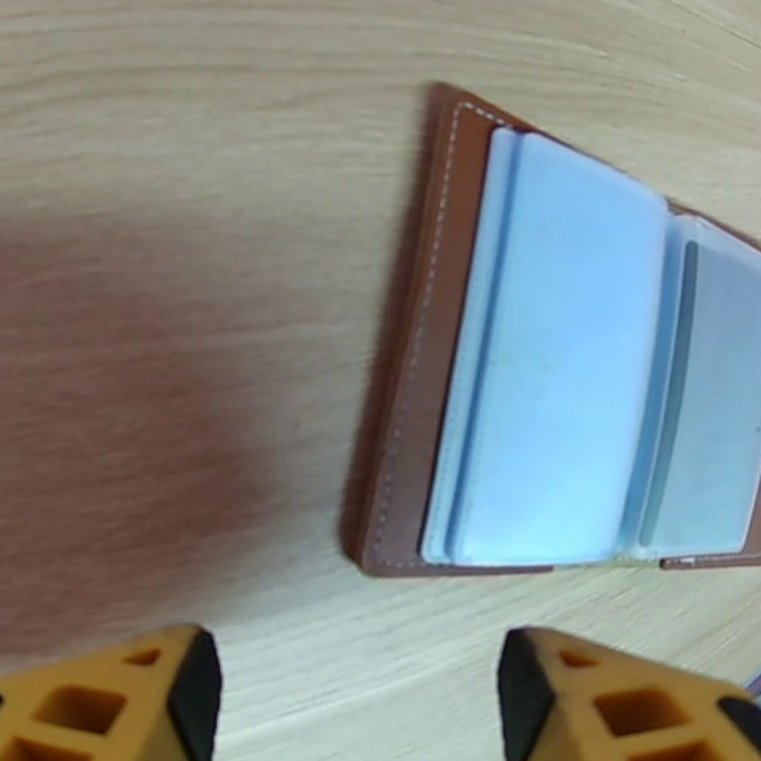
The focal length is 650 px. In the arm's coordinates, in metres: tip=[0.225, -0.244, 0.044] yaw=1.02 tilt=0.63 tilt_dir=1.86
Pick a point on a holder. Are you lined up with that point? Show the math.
Holder: pixel (411, 367)
Spot straight below the gripper: (277, 573)
Gap right in the image: about 0.026 m
Gap up in the image: about 0.042 m
Image right, in the arm's axes = (cos(yaw), sin(yaw)) = (cos(1.02), sin(1.02)) = (0.523, 0.852)
Image up, in the arm's axes = (-sin(yaw), cos(yaw)) = (-0.852, 0.523)
Move = gap right * image right + gap up * image up = 0.026 * (0.523, 0.852) + 0.042 * (-0.852, 0.523) = (-0.022, 0.044) m
Goal = tip + move = (0.225, -0.244) + (-0.022, 0.044) = (0.203, -0.200) m
Distance to move = sqrt((-0.022)^2 + 0.044^2) = 0.049 m
Lined up (within 0.02 m)? 0.049 >= 0.02, so no
